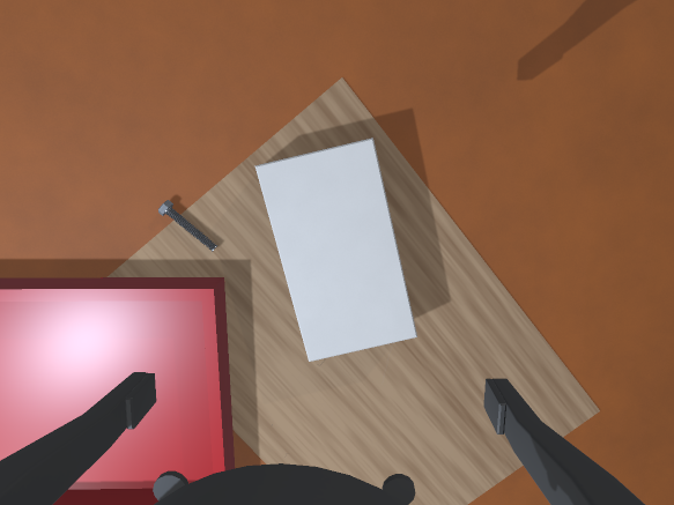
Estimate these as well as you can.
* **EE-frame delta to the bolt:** left: 3.9 in, up: 1.0 in, forward: 7.7 in
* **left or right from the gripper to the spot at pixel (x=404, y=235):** right
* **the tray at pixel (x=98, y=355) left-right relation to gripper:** left
